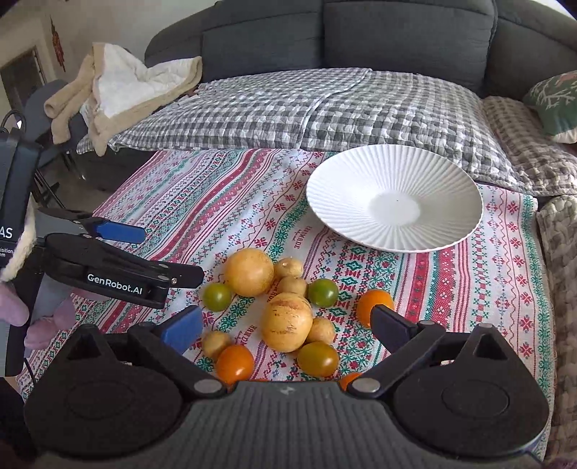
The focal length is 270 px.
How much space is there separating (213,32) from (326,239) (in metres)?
1.175

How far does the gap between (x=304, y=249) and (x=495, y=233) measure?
0.236 metres

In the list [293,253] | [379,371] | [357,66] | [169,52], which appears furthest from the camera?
[169,52]

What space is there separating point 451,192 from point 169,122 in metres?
0.674

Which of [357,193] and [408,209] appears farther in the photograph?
[357,193]

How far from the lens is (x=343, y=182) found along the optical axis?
0.336 meters

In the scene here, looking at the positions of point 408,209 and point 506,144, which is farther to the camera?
point 506,144

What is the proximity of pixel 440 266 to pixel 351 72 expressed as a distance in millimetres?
688

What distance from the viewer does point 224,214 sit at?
36.1cm

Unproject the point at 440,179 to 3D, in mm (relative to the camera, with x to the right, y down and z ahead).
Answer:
(200, -85, 300)

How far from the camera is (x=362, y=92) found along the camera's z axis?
51.7 centimetres

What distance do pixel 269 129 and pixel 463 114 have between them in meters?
0.382

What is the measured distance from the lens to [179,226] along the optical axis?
1.214 feet

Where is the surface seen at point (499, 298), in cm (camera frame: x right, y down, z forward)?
(20.5, 5.1, 19.5)

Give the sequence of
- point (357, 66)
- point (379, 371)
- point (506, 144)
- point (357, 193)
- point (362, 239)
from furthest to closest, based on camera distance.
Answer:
point (357, 66) → point (506, 144) → point (357, 193) → point (362, 239) → point (379, 371)

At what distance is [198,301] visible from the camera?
0.266 metres

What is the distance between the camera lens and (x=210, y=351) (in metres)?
0.213

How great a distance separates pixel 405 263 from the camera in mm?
248

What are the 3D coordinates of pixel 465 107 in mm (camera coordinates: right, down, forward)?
(395, -304, 435)

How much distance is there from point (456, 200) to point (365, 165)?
5.25 inches

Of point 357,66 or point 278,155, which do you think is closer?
point 278,155

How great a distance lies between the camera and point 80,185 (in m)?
1.578

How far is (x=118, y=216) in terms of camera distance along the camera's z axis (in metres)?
0.436
